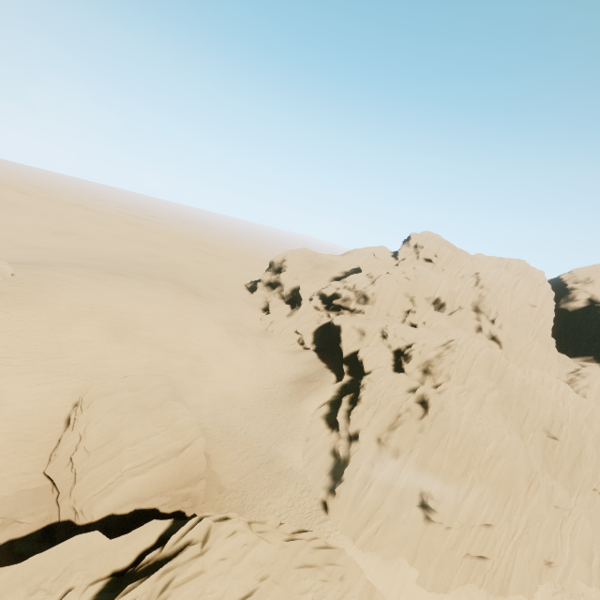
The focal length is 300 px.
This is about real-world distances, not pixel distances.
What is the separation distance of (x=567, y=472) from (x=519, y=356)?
643 inches

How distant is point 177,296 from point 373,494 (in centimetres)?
3973

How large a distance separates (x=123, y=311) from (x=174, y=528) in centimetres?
3021

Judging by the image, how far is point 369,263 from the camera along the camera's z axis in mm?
63469

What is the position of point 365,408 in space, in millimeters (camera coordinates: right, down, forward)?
(6356, 10563, 29266)

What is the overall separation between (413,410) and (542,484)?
34.9 ft

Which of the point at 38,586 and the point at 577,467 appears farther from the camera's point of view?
the point at 577,467

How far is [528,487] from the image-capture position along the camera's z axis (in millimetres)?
23203

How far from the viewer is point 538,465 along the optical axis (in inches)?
1185

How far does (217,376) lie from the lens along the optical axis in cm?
3434

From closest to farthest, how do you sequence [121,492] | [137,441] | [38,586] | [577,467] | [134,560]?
[38,586], [134,560], [121,492], [137,441], [577,467]

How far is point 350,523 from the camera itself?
21859 millimetres

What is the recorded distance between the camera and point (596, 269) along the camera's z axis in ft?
193

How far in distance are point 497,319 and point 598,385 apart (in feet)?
50.0

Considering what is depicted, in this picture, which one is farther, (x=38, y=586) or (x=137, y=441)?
(x=137, y=441)

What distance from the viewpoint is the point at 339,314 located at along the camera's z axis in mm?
54438

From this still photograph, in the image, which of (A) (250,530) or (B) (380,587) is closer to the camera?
(A) (250,530)

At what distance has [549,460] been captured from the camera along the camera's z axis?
31.3 metres

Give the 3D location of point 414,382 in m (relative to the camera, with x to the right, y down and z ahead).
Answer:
(12.30, 8.88, 32.12)

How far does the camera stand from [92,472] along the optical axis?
17141 millimetres

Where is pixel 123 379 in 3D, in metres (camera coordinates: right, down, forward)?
(-12.88, 5.77, 21.86)

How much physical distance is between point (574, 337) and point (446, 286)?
28.7m

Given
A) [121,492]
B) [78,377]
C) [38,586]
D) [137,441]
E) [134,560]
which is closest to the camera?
[38,586]
